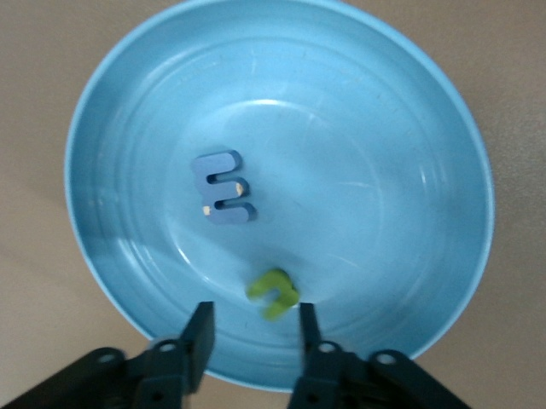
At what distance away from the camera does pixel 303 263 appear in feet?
0.595

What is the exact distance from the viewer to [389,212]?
161 millimetres

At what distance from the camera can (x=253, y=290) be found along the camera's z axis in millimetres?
188

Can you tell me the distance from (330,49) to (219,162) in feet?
0.235

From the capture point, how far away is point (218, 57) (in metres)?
0.145

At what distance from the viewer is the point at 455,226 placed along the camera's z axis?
0.145m

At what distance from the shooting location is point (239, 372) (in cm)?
19.6

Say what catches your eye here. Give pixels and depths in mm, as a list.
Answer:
- yellow-green letter [285,296]: 185 mm

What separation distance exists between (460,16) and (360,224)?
9.7 centimetres

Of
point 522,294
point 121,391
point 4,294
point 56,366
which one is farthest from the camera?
point 56,366

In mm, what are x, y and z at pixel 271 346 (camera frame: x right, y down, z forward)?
(-2, 83, 199)

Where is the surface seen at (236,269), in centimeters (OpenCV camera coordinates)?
(-2.2, 3.6, 19.1)

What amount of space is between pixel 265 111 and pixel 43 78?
0.121 metres

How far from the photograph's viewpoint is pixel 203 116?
0.160 metres

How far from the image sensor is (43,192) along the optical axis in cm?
20.0

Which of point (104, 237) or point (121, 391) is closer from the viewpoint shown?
point (121, 391)

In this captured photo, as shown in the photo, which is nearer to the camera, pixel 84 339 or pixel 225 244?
pixel 225 244

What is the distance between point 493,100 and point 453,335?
128mm
